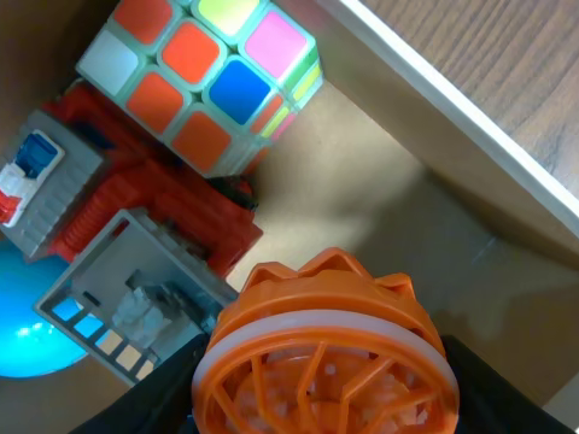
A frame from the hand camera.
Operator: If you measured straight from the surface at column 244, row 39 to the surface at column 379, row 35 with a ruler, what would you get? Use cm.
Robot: It's about 6 centimetres.
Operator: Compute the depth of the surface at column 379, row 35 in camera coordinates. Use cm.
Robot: It's about 8 centimetres away.
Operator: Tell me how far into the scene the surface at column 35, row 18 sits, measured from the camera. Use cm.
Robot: 13 centimetres.
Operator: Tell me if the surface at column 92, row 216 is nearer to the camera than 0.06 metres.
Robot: nope
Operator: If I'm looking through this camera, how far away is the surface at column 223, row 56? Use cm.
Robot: Roughly 12 centimetres.
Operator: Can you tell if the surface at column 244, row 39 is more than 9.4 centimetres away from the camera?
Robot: yep
